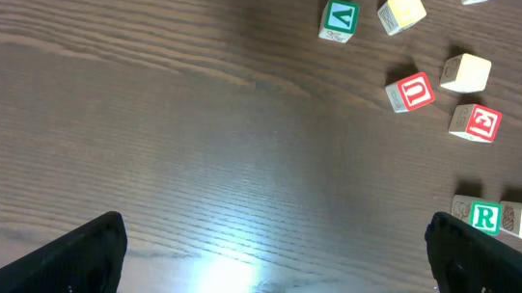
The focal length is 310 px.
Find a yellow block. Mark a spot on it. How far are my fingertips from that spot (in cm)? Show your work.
Where the fingertips would meet: pixel (270, 231), depth ≈ 9.5 cm
Yellow block: pixel (404, 3), depth ≈ 29.9 cm
Ahead = object depth - fingertip depth = 29.9 - 9.5 = 20.4 cm
Right of the fingertips ≈ 12.7 cm
Down from the fingertips ≈ -14.6 cm
Straight-line distance = √(ahead² + right² + down²) = √(20.4² + 12.7² + (-14.6)²) = 28.1 cm
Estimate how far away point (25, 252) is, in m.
0.314
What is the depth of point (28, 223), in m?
0.315
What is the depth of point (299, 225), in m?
0.321
